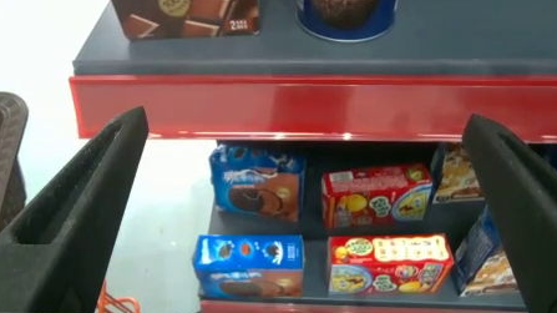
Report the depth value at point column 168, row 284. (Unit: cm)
101.6 centimetres from the camera.
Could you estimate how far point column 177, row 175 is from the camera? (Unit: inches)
About 47.8 inches from the camera.
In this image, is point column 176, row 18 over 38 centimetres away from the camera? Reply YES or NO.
NO
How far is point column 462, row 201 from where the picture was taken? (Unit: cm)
Estimated at 60.1 centimetres.
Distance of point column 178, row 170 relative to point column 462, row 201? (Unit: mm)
Looks like 848 millimetres.
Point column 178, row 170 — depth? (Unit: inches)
Close to 48.3 inches.
